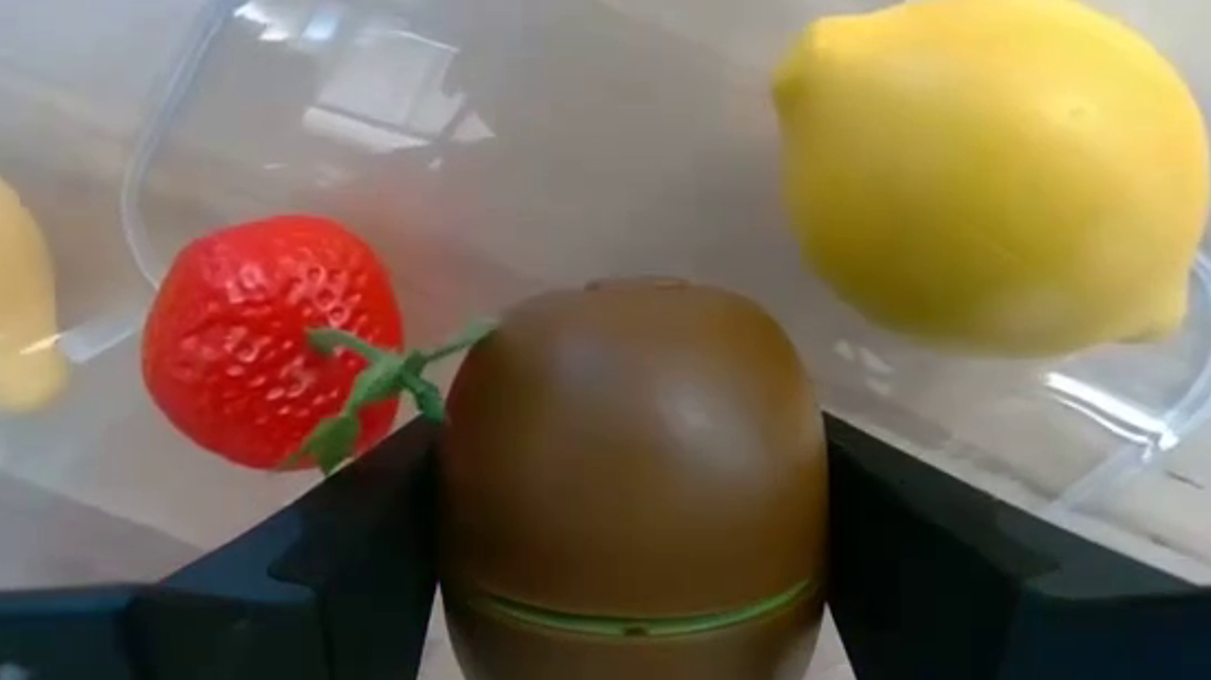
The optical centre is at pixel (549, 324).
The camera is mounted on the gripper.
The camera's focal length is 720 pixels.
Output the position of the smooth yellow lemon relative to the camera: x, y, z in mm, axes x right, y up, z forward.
[47, 17, 77]
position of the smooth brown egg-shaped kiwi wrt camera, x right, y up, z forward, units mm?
[7, -17, 75]
